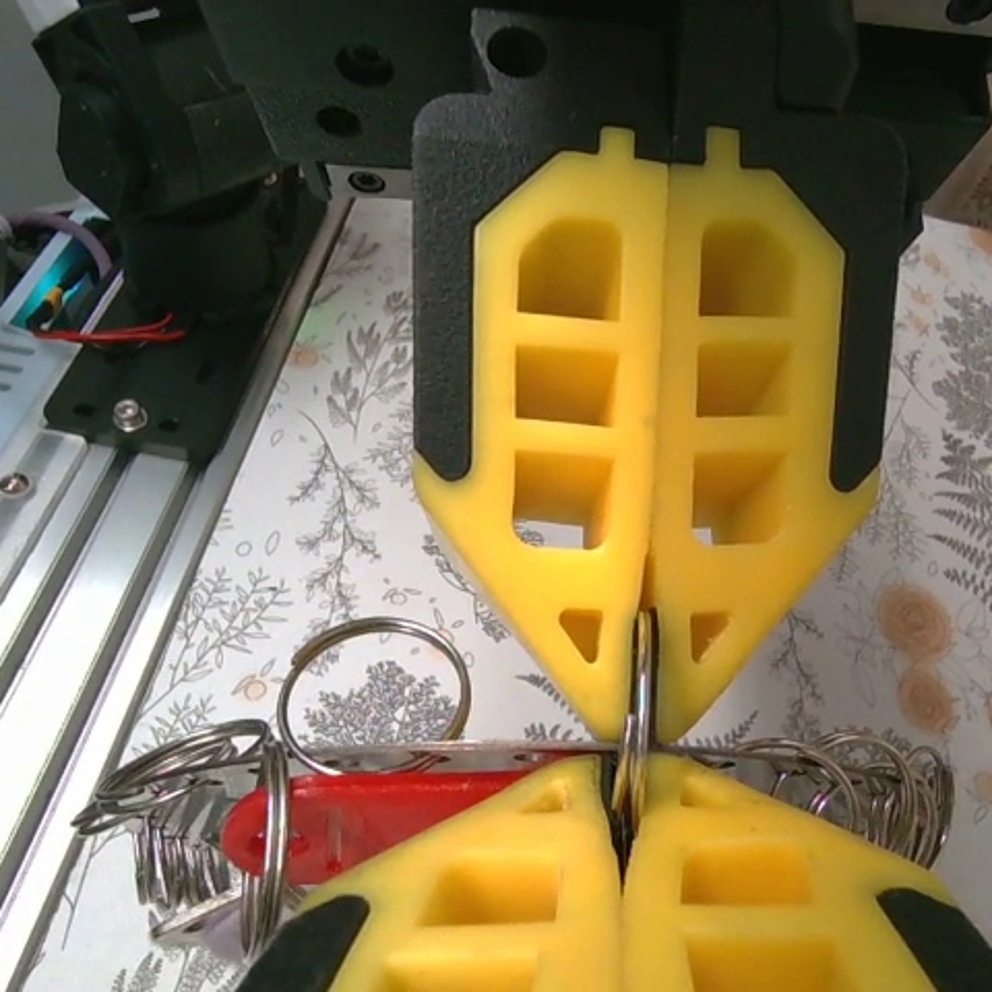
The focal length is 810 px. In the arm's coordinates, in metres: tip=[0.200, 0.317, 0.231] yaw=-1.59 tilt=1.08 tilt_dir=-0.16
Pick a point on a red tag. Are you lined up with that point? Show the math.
Red tag: at (356, 813)
Going straight down, the gripper lands at: (450, 981)
Offset right in the image ≈ -0.030 m
Offset up in the image ≈ 0.004 m
Image right, in the arm's axes = (cos(yaw), sin(yaw)) = (cos(-1.59), sin(-1.59)) = (-0.019, -1.000)
Image up, in the arm's axes = (-sin(yaw), cos(yaw)) = (1.000, -0.019)
Move = offset right × image right + offset up × image up = -0.030 × (-0.019, -1.000) + 0.004 × (1.000, -0.019) = (0.005, 0.030) m
Target = tip + move = (0.200, 0.317) + (0.005, 0.030) = (0.205, 0.347) m
Distance to move = √(0.005² + 0.030²) = 0.030 m
Lined up (within 0.02 m)? 0.030 ≥ 0.02, so no
